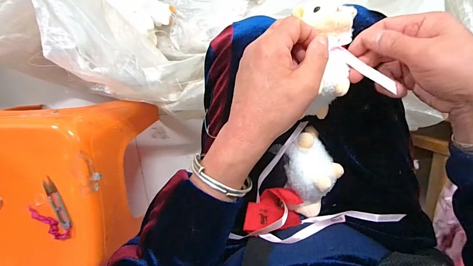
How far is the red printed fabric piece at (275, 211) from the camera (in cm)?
36.8
